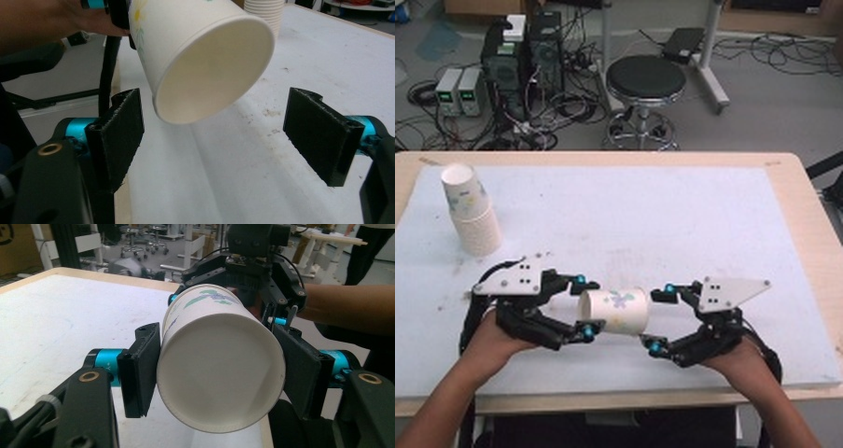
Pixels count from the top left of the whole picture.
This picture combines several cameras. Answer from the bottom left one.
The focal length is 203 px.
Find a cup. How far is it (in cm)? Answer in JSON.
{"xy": [219, 364], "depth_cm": 8.5}
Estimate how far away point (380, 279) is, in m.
3.145
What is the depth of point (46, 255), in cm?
183.3
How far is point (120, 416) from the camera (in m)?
0.215
